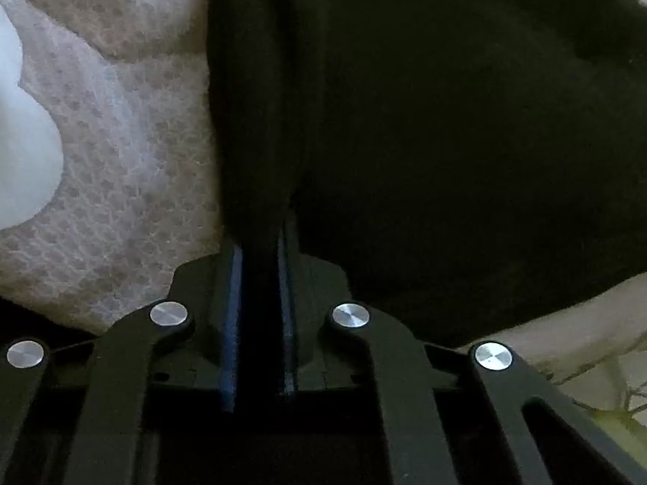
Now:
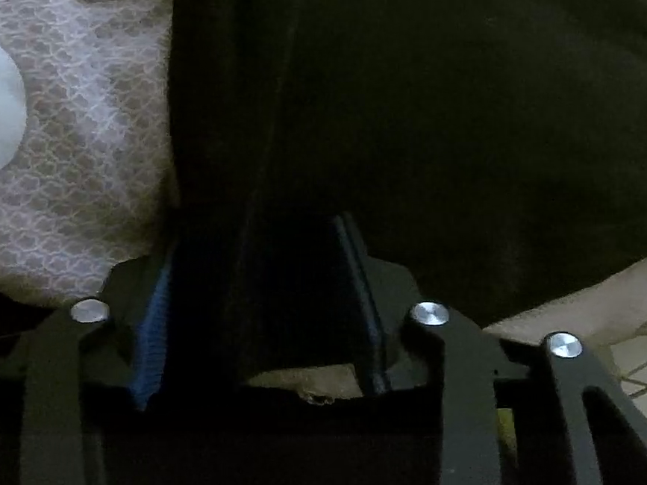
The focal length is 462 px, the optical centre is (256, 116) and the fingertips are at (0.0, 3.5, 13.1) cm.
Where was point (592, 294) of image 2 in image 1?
[589, 307]
